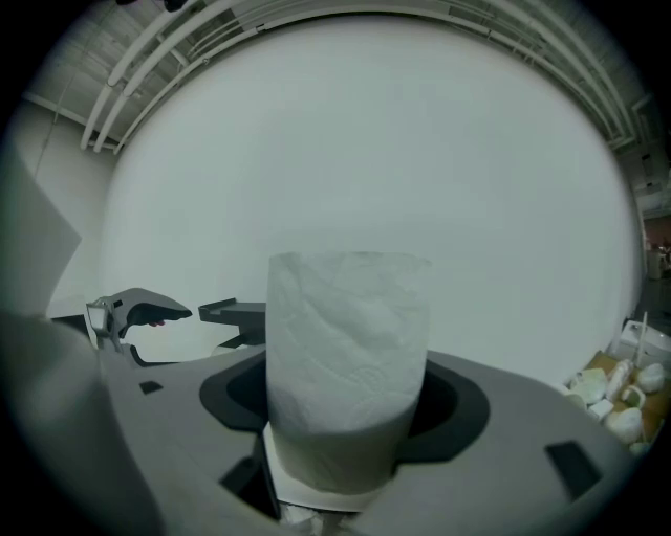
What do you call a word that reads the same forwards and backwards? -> A palindrome
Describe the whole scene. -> A wide fisheye view shows a white paper roll between the grey and black jaws of a gripper, in front of a big white wall. Another gripper-like device is visible on the left, and a collection of mostly white items sits on a brown surface at the right. Pale pipes run across the ceiling above.
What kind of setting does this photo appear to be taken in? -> It is an indoor space with a large plain white wall and exposed pipes along the ceiling.
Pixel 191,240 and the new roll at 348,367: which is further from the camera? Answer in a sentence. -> Looking at pixel 191,240 and the new roll at 348,367, the one further back is pixel 191,240.
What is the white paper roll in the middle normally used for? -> A roll of paper like this is normally used for wiping or cleaning things up.
